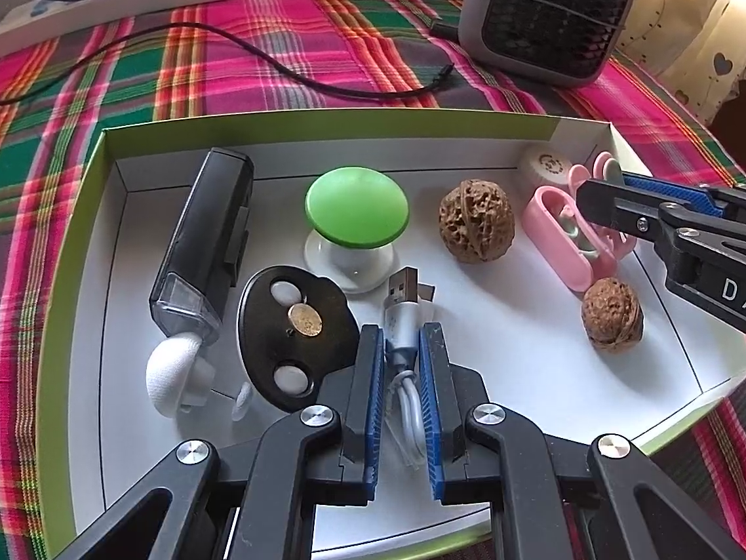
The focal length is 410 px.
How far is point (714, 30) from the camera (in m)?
0.556
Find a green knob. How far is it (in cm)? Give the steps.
Pixel: (353, 205)
Opposite edges: (305, 207), (408, 207)
Apparent size = 408 - 305 = 103 px
Physical size ≈ 3.3 cm
Depth = focal length · physical size / apparent size = 410 · 3.3 / 103 = 13.1 cm
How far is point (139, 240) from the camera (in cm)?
13.4
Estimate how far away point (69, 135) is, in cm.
16.1
